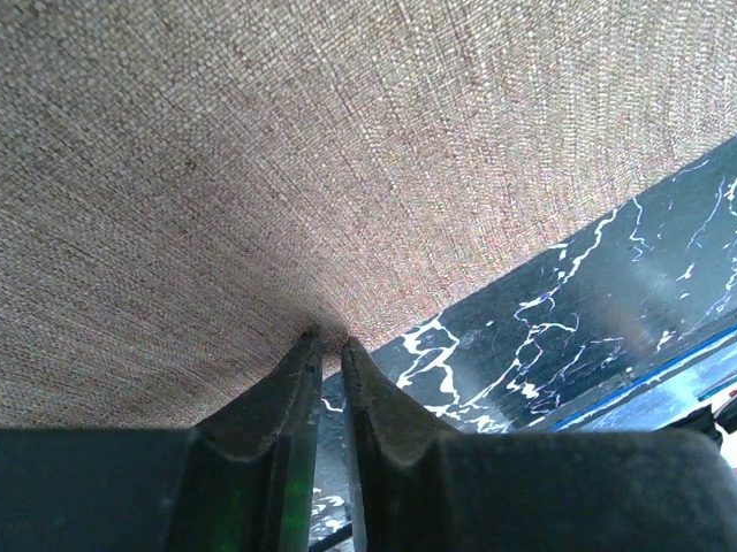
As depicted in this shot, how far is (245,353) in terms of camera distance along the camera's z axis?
13.6 centimetres

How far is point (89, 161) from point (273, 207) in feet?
0.116

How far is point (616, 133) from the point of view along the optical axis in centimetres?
12.9

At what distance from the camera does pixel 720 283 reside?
29.2cm

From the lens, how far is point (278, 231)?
10.7 centimetres

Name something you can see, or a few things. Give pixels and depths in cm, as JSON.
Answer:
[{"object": "woven napkin", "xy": [202, 171], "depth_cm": 8.9}]

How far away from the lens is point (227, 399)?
152 millimetres

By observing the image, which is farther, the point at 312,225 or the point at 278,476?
the point at 312,225

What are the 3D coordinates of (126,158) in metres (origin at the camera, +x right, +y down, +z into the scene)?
(-0.041, -0.020, 0.081)

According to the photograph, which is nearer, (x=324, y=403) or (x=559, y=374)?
(x=324, y=403)

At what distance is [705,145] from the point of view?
0.152m

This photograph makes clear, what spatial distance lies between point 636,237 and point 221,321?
0.507ft

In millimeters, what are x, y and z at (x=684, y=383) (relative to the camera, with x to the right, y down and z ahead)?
(328, 112, 535)

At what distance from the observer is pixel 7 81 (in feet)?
0.214

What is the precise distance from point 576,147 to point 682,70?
28 millimetres

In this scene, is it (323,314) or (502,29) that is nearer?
(502,29)

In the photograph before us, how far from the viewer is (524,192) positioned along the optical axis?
13.2 cm

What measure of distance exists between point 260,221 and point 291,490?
0.173 ft
